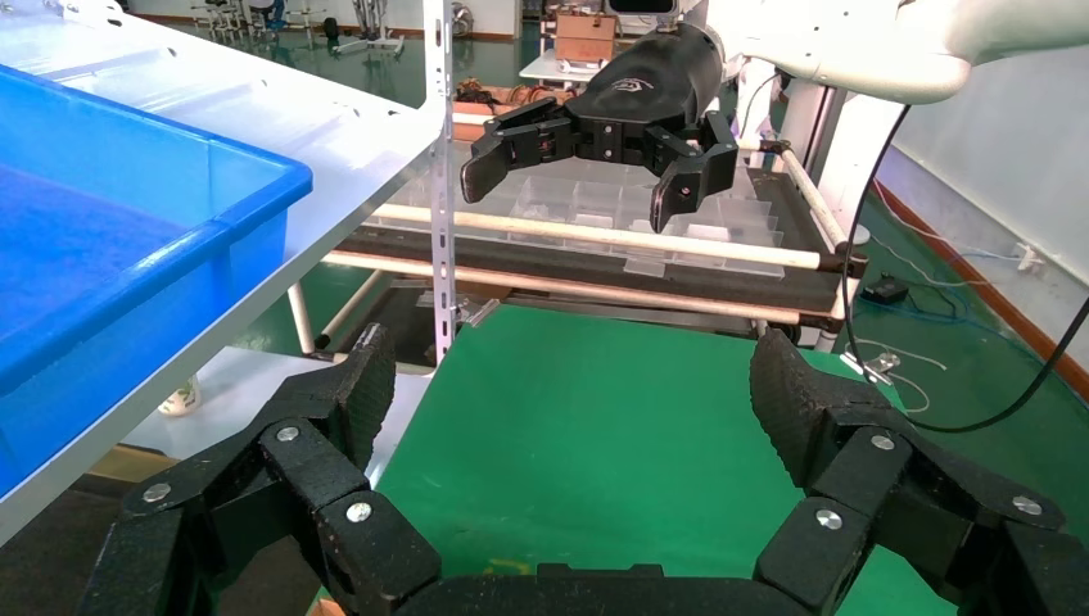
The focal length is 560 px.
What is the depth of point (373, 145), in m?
0.56
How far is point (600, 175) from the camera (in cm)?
125.6
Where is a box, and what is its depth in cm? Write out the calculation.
Location: (583, 31)
Endpoints: (556, 37), (614, 39)
Span in pixels = sqrt((614 - 556)^2 + (39 - 37)^2) = 58 px
Actual span ≈ 34.1 cm
Depth = focal length * actual span / span in pixels = 560 * 34.1 / 58 = 329.2 cm
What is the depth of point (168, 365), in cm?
27.2
